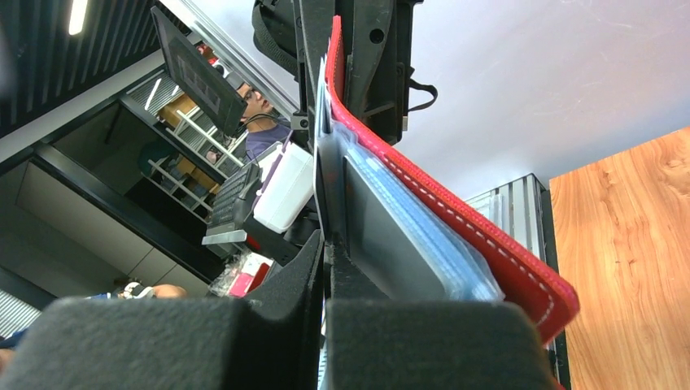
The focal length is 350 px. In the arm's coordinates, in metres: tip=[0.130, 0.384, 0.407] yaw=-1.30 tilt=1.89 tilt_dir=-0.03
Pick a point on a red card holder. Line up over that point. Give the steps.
Red card holder: at (535, 288)
Where the gripper would land: below the picture
Gap right in the picture: about 0.056 m
Gap up in the picture: about -0.070 m, ignoring height (the point only appears above the landing spot because of the viewpoint)
Picture right, in the arm's axes = (cos(yaw), sin(yaw)) = (cos(-1.30), sin(-1.30)) = (0.267, -0.964)
Picture up, in the arm's axes = (-sin(yaw), cos(yaw)) = (0.964, 0.267)
Move = gap right * picture right + gap up * picture up = 0.056 * (0.267, -0.964) + (-0.070) * (0.964, 0.267) = (-0.053, -0.073) m
New position = tip + move = (0.130, 0.384) + (-0.053, -0.073) = (0.077, 0.311) m
Distance to move = sqrt((-0.053)^2 + (-0.073)^2) = 0.090 m
Lined up already (within 0.02 m)? 0.090 >= 0.02, so no
